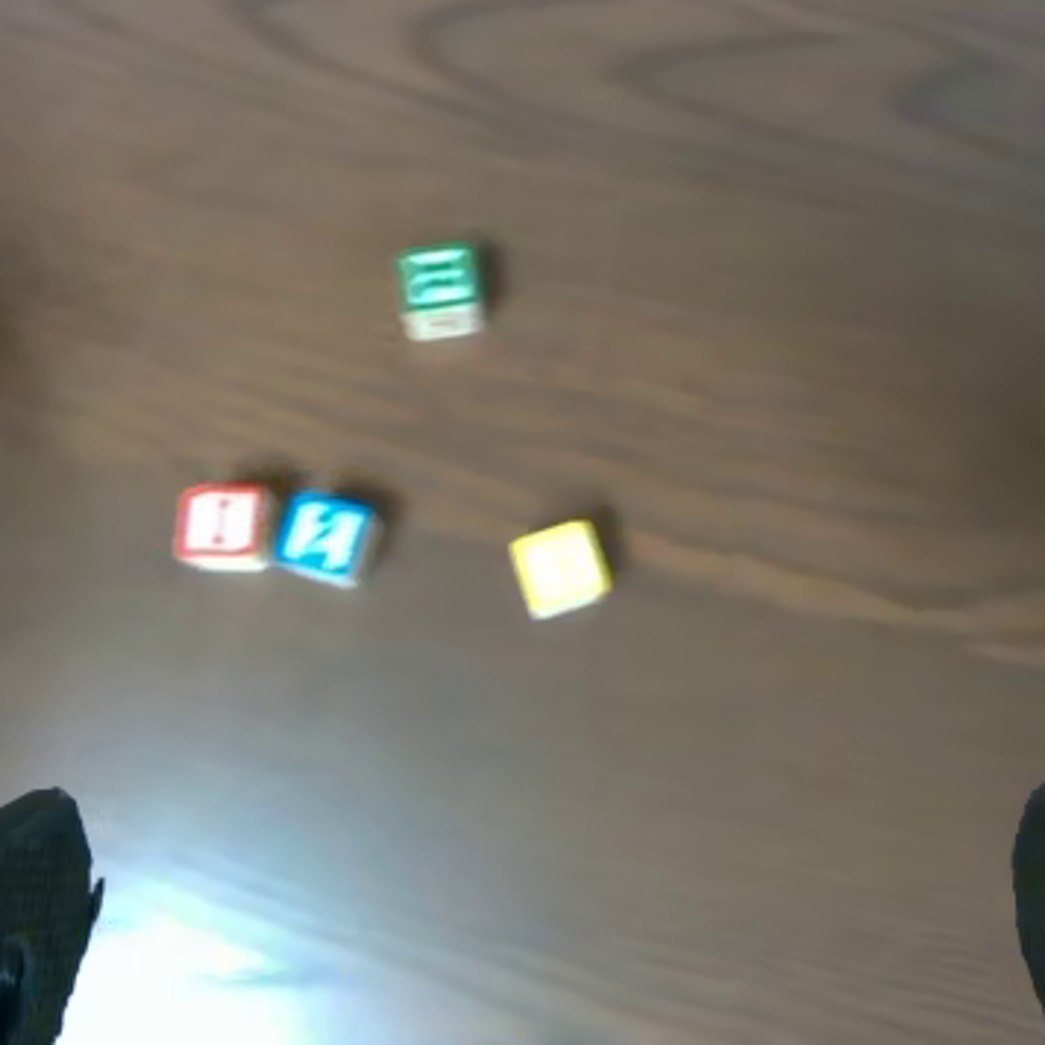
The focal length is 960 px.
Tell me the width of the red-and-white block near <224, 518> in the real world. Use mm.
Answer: 37 millimetres
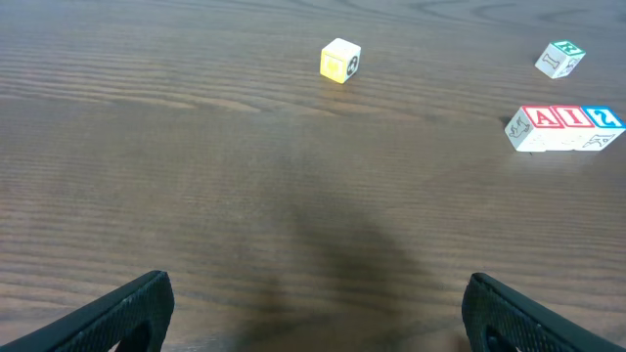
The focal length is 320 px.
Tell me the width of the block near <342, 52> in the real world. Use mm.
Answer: 42 millimetres
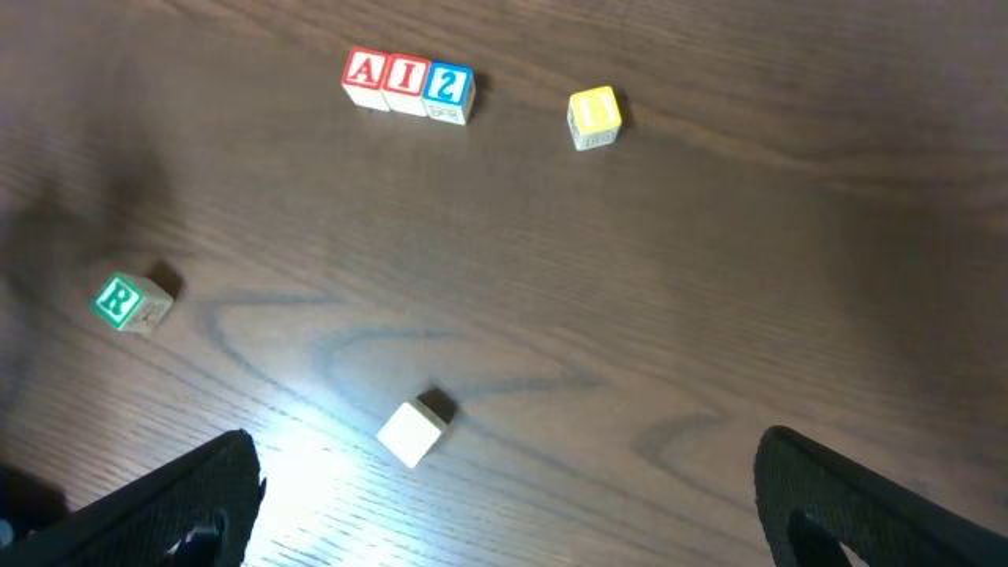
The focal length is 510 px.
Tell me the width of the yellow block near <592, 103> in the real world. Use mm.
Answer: 29 millimetres
